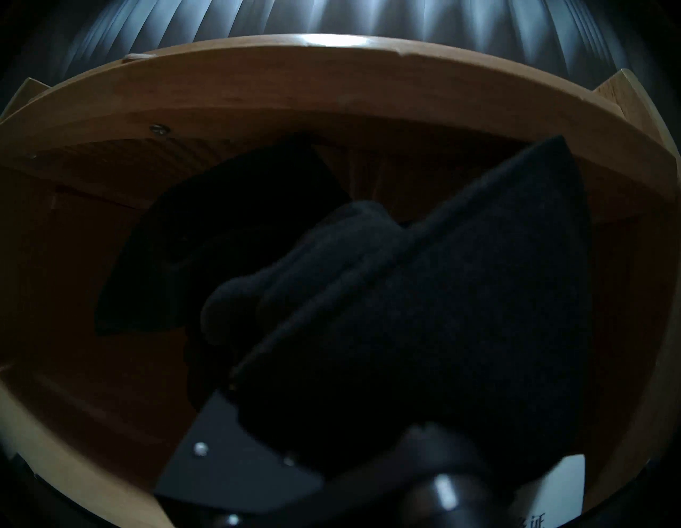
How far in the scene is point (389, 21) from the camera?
35.43 inches

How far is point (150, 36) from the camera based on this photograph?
0.979 meters

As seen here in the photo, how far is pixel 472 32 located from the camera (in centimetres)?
85.6

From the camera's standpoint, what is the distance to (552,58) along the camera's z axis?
2.682ft

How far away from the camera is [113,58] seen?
0.992m
